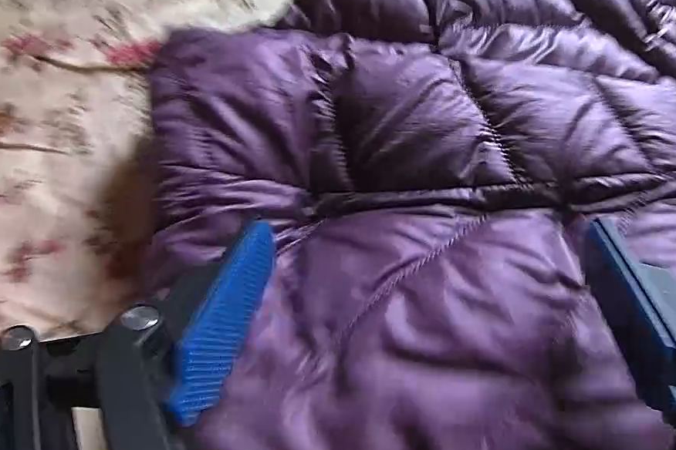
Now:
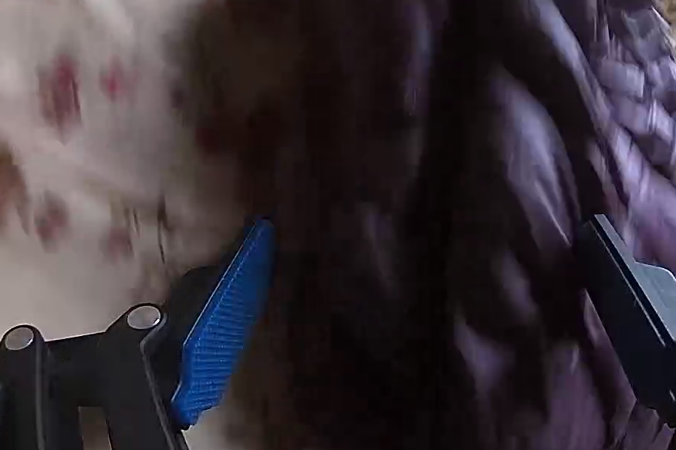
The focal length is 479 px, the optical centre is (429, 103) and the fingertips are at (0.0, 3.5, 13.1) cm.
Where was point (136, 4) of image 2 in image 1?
[65, 192]
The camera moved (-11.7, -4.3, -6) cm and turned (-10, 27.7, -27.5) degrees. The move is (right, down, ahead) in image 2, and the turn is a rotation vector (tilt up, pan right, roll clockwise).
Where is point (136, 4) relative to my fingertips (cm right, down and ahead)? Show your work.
Same point in image 1: (65, 192)
Lens distortion: too large to triangulate
Estimated depth ≈ 12.6 cm
Right of the camera ≈ -9.1 cm
Down from the camera ≈ -3.1 cm
Offset = (right, down, depth) − fingertips = (-9.1, -3.1, 12.6) − (0.0, 3.5, 13.1) = (-9.1, -6.6, -0.5) cm
Between the fingers? no
